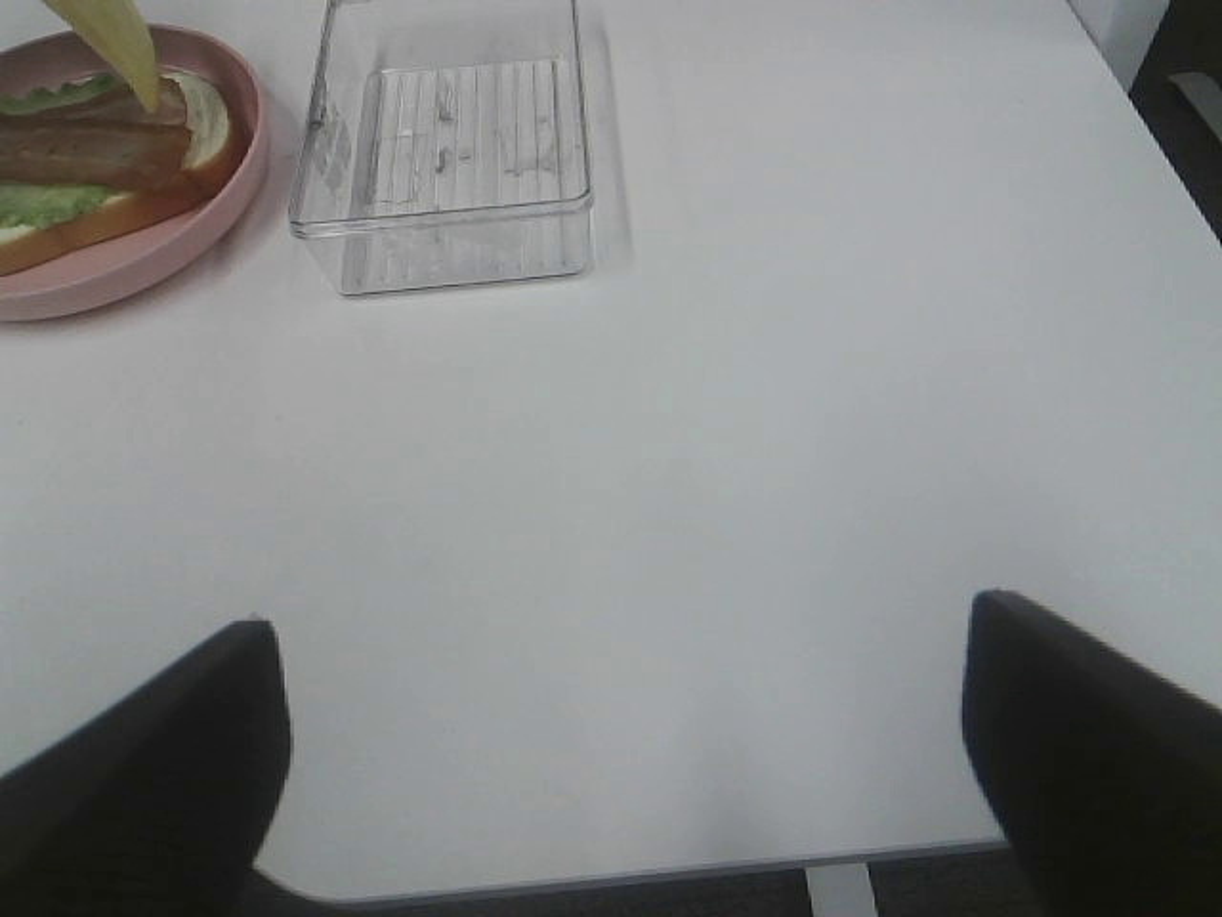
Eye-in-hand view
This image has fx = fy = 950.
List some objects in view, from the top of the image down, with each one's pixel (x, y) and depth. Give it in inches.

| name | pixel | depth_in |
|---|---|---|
| clear plastic container | [445, 140] | 20.1 |
| sandwich | [90, 161] | 18.5 |
| pink plate | [83, 279] | 16.9 |

